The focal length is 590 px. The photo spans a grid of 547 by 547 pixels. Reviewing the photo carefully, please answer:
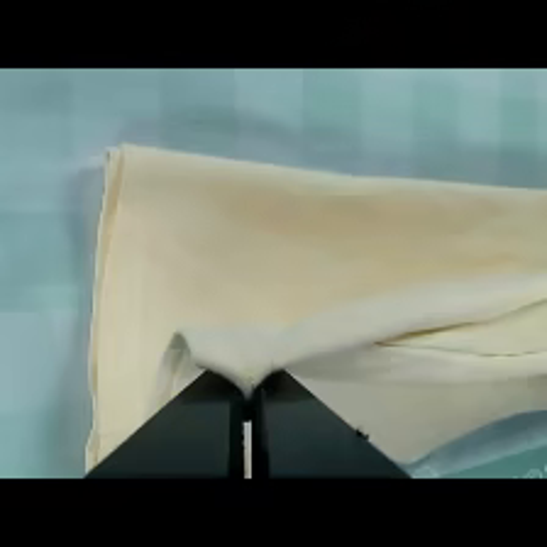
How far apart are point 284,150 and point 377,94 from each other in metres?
0.072

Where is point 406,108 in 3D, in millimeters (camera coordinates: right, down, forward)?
(88, -101, 340)

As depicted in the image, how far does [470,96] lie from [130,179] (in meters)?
0.228

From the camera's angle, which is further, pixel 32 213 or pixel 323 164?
pixel 323 164

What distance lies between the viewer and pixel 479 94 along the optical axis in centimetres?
37.1

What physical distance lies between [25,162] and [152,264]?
0.068 metres

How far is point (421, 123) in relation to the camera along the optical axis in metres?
0.347

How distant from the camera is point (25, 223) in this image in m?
0.239

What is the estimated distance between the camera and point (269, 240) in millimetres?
292

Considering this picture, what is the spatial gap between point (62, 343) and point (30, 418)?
0.109 feet

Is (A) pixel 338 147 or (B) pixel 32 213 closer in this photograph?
(B) pixel 32 213

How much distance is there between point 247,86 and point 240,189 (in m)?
0.052

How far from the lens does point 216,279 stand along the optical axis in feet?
0.917

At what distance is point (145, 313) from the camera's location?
264 mm

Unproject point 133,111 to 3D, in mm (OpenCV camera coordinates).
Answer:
(-54, -76, 259)

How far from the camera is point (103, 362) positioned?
0.836ft

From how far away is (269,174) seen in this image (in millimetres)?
289

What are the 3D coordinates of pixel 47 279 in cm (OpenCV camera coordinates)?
(-8.6, -0.1, 24.4)

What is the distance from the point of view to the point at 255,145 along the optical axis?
291mm

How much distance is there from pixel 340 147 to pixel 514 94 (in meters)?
0.152
